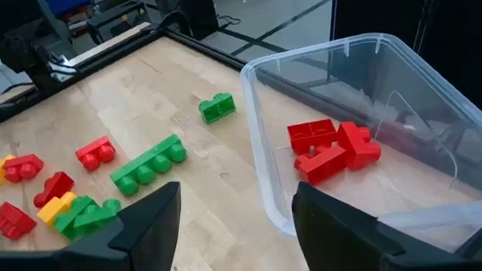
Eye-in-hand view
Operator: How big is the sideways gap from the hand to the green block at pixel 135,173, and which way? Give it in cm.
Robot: 13.2 cm to the left.
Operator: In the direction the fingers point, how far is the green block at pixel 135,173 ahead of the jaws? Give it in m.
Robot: Around 0.319 m.
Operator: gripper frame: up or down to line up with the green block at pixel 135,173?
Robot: Down.
